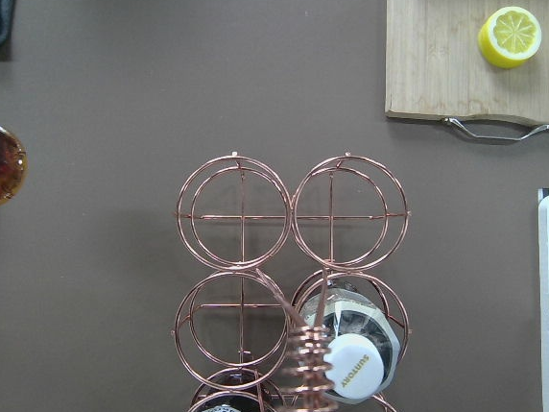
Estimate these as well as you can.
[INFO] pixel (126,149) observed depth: 18.2in.
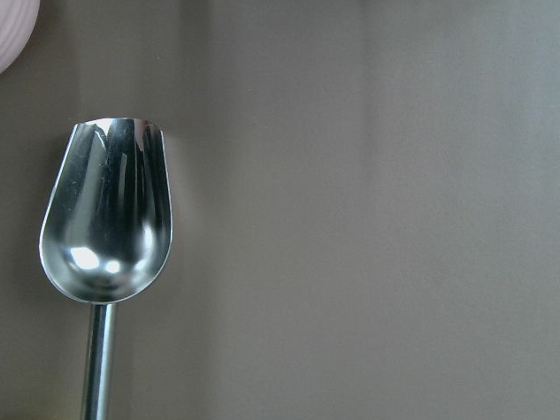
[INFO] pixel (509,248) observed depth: 13.6in.
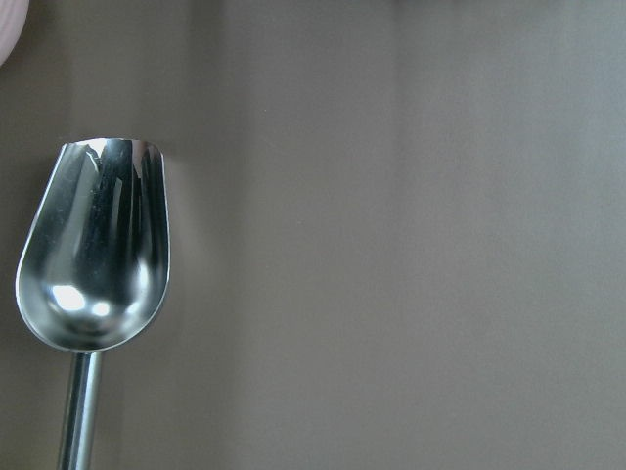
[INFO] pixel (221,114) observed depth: 13.1in.
